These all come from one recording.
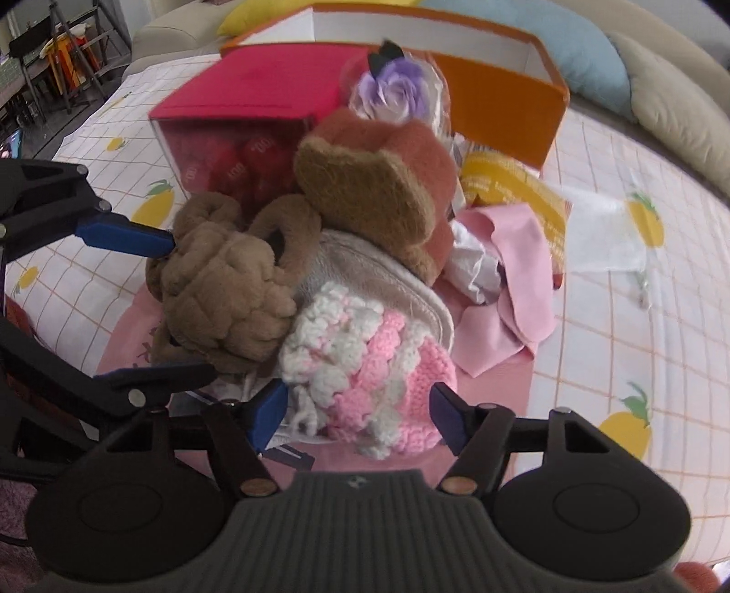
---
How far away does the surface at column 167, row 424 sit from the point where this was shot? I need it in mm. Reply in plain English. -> The surface at column 167, row 424 has a depth from the camera of 76mm.
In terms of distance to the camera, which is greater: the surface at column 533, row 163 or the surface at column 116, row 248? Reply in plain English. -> Of the surface at column 533, row 163 and the surface at column 116, row 248, the camera is farther from the surface at column 533, row 163.
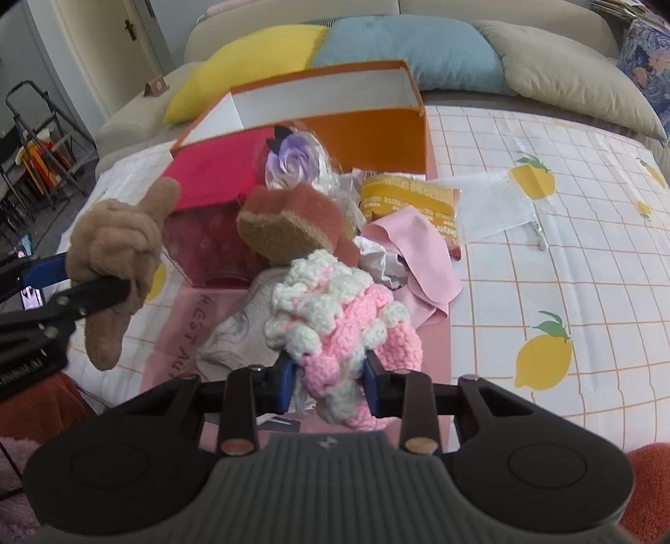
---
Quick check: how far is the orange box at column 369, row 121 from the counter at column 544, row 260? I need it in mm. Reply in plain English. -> The distance separating the orange box at column 369, row 121 and the counter at column 544, row 260 is roughly 228mm.
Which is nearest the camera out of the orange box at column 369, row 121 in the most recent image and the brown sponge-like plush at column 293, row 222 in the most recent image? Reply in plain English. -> Of the two, the orange box at column 369, row 121 in the most recent image and the brown sponge-like plush at column 293, row 222 in the most recent image, the one nearest the camera is the brown sponge-like plush.
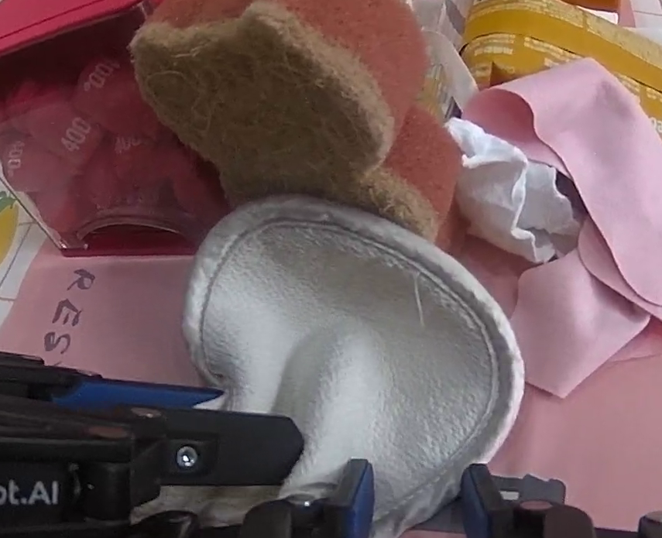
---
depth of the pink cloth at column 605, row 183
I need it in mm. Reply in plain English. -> Along the camera's viewing axis, the pink cloth at column 605, row 183 is 173mm out.
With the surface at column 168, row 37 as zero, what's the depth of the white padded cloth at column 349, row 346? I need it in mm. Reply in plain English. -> Relative to the camera, the white padded cloth at column 349, row 346 is deeper than the surface at column 168, row 37 by 23mm.
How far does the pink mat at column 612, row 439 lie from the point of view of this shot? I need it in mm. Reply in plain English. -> In camera coordinates, the pink mat at column 612, row 439 has a depth of 155mm.
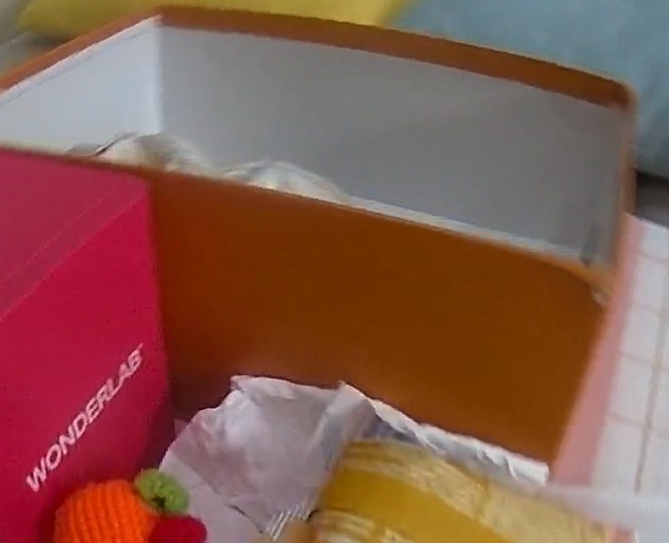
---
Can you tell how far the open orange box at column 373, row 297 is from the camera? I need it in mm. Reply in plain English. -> The open orange box at column 373, row 297 appears at a camera distance of 240mm.
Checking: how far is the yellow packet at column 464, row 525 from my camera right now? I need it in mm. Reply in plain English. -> From where the picture was taken, the yellow packet at column 464, row 525 is about 212mm away.
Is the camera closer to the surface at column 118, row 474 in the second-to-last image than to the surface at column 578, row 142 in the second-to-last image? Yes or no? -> yes
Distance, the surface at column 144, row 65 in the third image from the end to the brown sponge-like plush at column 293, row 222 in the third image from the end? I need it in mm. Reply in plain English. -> Measured point to point, the surface at column 144, row 65 in the third image from the end and the brown sponge-like plush at column 293, row 222 in the third image from the end are 3223mm apart.
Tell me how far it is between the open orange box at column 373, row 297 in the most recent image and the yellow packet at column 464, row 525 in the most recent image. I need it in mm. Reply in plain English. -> The yellow packet at column 464, row 525 in the most recent image lies at a distance from the open orange box at column 373, row 297 in the most recent image of about 78mm.
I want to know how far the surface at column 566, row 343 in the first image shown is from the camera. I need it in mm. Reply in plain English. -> The estimated depth of the surface at column 566, row 343 in the first image shown from the camera is 214mm.
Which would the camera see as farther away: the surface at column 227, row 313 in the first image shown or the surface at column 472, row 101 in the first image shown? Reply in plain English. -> Given the surface at column 227, row 313 in the first image shown and the surface at column 472, row 101 in the first image shown, the farther one from the lens is the surface at column 472, row 101 in the first image shown.
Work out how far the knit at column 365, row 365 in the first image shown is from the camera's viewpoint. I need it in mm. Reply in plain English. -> The knit at column 365, row 365 in the first image shown appears at a camera distance of 150mm.
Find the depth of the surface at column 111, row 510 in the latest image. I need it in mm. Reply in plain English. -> The camera sees the surface at column 111, row 510 in the latest image at a depth of 216mm.
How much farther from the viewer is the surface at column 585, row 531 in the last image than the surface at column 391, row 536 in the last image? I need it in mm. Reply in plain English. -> The distance from the camera to the surface at column 585, row 531 in the last image minus the distance to the surface at column 391, row 536 in the last image comes out to 31mm.
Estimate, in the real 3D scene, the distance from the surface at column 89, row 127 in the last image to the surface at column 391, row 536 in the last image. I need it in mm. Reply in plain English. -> distance from the surface at column 89, row 127 in the last image to the surface at column 391, row 536 in the last image is roughly 319mm
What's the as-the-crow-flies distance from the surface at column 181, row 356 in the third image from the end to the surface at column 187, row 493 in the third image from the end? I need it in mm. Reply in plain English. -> The surface at column 181, row 356 in the third image from the end and the surface at column 187, row 493 in the third image from the end are 279mm apart.
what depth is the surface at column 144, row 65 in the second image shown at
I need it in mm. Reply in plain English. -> The surface at column 144, row 65 in the second image shown sits 2035mm from the camera.
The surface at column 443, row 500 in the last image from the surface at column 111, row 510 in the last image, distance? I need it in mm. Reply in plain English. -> A straight line from the surface at column 443, row 500 in the last image to the surface at column 111, row 510 in the last image would be 103mm long.
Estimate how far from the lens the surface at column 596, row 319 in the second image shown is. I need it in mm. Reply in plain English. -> The z-distance from the camera to the surface at column 596, row 319 in the second image shown is 220mm.
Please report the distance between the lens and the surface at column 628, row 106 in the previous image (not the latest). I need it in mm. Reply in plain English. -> From the lens, the surface at column 628, row 106 in the previous image (not the latest) is about 176mm away.
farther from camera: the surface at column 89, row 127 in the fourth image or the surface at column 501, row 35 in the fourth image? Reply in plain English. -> Between the surface at column 89, row 127 in the fourth image and the surface at column 501, row 35 in the fourth image, the more distant from the lens is the surface at column 501, row 35 in the fourth image.
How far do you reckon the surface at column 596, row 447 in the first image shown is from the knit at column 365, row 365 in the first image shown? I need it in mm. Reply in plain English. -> The distance of the surface at column 596, row 447 in the first image shown from the knit at column 365, row 365 in the first image shown is about 102mm.
